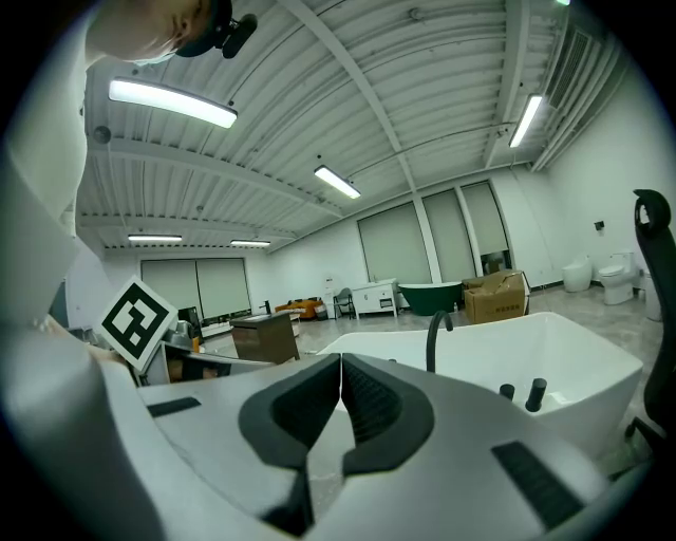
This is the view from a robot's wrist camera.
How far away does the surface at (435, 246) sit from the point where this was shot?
332.9 cm.
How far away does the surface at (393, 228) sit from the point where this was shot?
381.5 cm.
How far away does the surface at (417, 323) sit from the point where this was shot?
265.2 cm.
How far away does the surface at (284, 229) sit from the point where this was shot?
474.6 cm.
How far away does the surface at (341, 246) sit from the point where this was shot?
456.7 cm.
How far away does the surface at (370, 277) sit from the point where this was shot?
422.9 cm.
